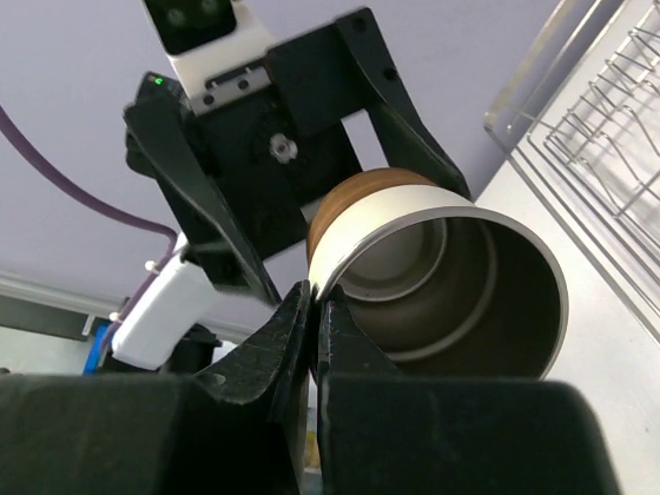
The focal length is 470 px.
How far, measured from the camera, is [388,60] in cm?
23.0

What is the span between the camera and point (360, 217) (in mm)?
142

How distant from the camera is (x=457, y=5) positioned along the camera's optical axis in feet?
1.939

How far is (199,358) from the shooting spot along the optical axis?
0.540 m

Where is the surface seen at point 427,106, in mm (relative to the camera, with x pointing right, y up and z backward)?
(144, 209, -676)

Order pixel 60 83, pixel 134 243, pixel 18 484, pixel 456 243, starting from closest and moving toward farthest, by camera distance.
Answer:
pixel 18 484
pixel 456 243
pixel 60 83
pixel 134 243

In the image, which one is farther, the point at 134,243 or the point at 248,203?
the point at 134,243

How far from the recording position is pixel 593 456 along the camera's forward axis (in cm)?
3.1

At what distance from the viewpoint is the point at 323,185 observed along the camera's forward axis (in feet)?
0.885

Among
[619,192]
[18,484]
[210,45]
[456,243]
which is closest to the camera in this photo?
[18,484]

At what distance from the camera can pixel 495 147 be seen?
2.371 ft

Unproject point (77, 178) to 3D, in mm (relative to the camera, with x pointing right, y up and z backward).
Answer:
(-385, 105, -701)

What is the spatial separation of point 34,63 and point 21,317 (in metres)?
0.515

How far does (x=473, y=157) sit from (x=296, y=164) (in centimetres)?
54.0

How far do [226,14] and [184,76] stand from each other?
3.9 cm

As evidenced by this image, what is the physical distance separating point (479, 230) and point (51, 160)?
699 millimetres

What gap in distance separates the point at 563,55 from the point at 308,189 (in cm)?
53.8

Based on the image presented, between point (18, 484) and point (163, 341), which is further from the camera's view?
point (163, 341)

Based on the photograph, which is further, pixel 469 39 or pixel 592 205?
pixel 469 39

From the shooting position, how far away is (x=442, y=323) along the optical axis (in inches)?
7.31

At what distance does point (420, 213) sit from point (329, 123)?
5.40 inches

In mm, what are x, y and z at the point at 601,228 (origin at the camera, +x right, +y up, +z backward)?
(301, 22, -506)

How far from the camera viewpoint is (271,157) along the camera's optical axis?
0.837ft
